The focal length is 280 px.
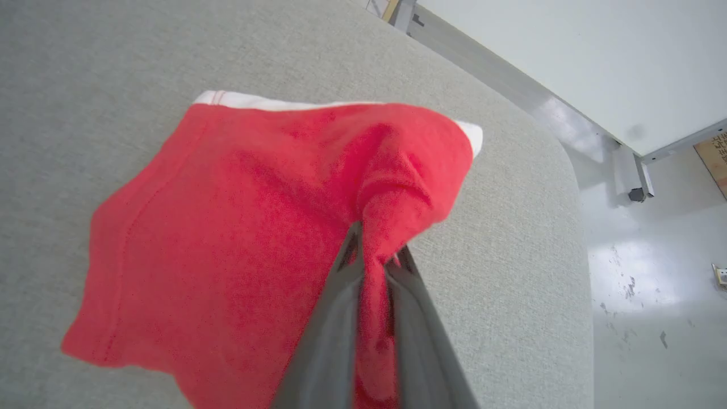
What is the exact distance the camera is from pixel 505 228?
262 millimetres

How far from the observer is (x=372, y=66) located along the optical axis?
0.867 feet

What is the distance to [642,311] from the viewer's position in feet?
2.818

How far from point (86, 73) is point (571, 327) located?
0.426 meters

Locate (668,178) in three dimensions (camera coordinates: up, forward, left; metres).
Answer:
(0.117, 1.230, -1.389)

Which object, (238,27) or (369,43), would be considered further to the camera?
(369,43)

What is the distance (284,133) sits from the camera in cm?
16.1

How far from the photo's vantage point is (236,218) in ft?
0.462

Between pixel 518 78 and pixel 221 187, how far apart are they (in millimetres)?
1131

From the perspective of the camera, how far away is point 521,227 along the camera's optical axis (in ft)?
0.896

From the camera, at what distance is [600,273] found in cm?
85.6

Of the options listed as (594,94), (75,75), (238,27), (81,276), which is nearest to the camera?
(81,276)

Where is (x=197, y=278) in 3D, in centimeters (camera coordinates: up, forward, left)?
(-3.5, 13.0, 7.8)

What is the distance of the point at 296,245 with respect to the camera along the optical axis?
0.142 m

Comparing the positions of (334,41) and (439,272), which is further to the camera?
(334,41)

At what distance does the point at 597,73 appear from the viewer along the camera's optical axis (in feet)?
2.905

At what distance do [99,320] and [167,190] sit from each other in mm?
67

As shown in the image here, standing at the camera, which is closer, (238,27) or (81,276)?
(81,276)

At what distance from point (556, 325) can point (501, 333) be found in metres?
0.075

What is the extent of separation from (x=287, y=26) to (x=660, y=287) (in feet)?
4.537

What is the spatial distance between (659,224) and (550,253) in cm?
129.9

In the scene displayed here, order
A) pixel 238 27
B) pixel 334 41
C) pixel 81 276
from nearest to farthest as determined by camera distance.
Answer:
pixel 81 276, pixel 238 27, pixel 334 41

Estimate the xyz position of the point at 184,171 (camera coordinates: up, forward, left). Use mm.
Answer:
(17, 149, 96)
